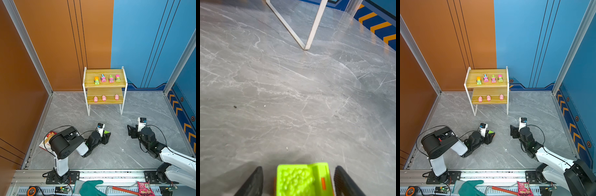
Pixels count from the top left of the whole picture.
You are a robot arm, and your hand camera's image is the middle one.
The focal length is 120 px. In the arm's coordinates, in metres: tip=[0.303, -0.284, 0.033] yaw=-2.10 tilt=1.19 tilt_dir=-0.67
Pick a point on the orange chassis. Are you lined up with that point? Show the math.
Orange chassis: at (323, 181)
Spot straight below the gripper: (298, 173)
Gap right in the image ≈ 0.012 m
Gap up in the image ≈ -0.007 m
Image right, in the arm's axes = (cos(yaw), sin(yaw)) = (cos(-2.10), sin(-2.10)) = (-0.505, -0.863)
Image up, in the arm's axes = (-sin(yaw), cos(yaw)) = (0.863, -0.505)
Move = gap right × image right + gap up × image up = 0.012 × (-0.505, -0.863) + (-0.007) × (0.863, -0.505) = (-0.012, -0.007) m
Target = tip + move = (0.303, -0.284) + (-0.012, -0.007) = (0.291, -0.291) m
Length of the move = √((-0.012)² + (-0.007)²) = 0.014 m
Lined up (within 0.02 m)? 0.014 < 0.02, so yes
